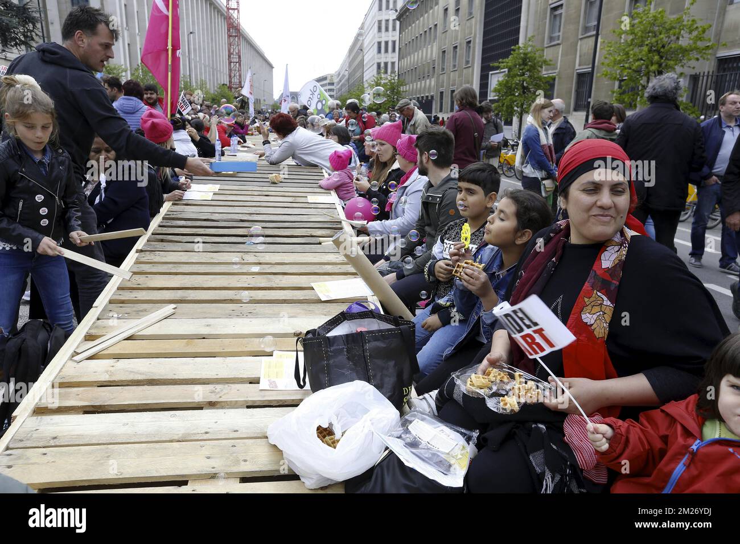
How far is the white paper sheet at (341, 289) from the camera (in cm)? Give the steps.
Opposite edges: (315, 292), (368, 287)
Actual size ≈ 33.0 cm
Size in the image = sqrt((368 - 315)^2 + (292 - 287)^2) = 53 px
Focal length ≈ 510 px
Depth = focal length * actual size / size in the image = 510 * 33.0 / 53 = 317.5 cm
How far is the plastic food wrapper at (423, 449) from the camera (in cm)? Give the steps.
Opposite edges: (382, 437), (467, 472)
Actual size ≈ 32.1 cm
Size in the image = sqrt((467 - 382)^2 + (472 - 437)^2) = 92 px
Depth = focal length * actual size / size in the image = 510 * 32.1 / 92 = 177.9 cm
